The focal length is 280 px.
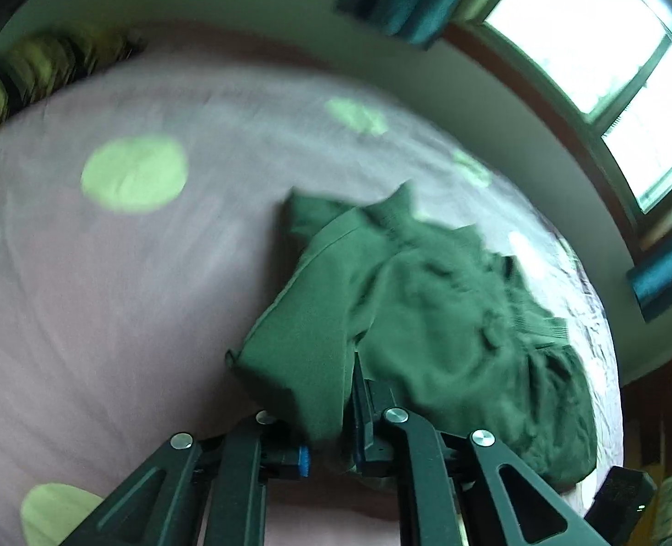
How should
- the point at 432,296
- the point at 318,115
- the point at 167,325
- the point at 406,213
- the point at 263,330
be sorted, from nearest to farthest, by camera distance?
1. the point at 263,330
2. the point at 167,325
3. the point at 432,296
4. the point at 406,213
5. the point at 318,115

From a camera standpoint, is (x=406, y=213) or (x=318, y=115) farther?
(x=318, y=115)

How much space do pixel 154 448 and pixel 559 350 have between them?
40.7cm

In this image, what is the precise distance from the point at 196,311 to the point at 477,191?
0.480 meters

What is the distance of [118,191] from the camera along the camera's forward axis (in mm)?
162

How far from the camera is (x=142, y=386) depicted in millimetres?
114

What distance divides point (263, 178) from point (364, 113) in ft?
0.869

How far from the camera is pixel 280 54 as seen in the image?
1.386 ft

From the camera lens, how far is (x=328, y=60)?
0.556 metres

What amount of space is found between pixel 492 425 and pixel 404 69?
727 mm

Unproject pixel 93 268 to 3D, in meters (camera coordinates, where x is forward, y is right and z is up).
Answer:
(0.130, -0.152, 0.006)

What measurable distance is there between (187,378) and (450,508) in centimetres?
13.8

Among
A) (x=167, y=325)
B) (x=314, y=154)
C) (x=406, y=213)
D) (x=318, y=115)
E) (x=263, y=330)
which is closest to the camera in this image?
(x=263, y=330)

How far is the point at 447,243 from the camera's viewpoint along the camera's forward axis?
26.1 cm

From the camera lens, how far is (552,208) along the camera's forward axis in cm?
68.5

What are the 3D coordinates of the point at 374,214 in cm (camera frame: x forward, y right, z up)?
(23.7, 3.3, 5.0)

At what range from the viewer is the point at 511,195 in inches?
21.31

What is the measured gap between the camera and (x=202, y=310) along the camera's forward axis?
155 mm

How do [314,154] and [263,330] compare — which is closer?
[263,330]

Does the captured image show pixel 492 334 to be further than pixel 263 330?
Yes

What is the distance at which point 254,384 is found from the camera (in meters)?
0.079

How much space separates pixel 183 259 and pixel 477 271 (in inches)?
10.46

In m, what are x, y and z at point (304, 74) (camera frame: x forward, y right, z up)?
(0.409, -0.054, 0.355)
